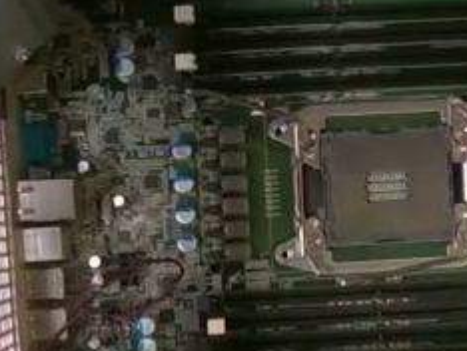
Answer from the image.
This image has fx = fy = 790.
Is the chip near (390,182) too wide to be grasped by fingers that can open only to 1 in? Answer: yes
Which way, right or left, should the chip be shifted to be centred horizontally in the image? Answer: left
